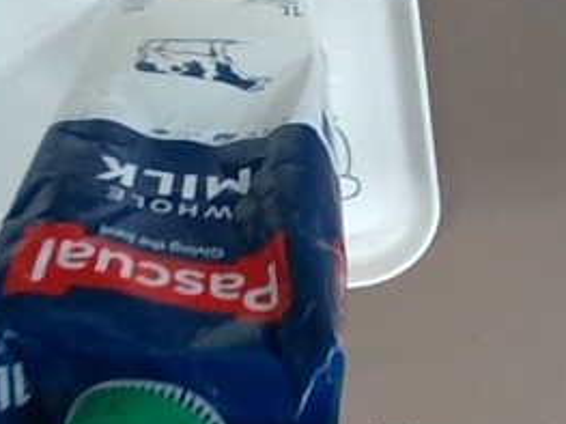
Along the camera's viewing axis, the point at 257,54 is 0.240 m out.
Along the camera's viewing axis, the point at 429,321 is 0.383 m out.
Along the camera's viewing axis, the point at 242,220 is 0.172 m out.
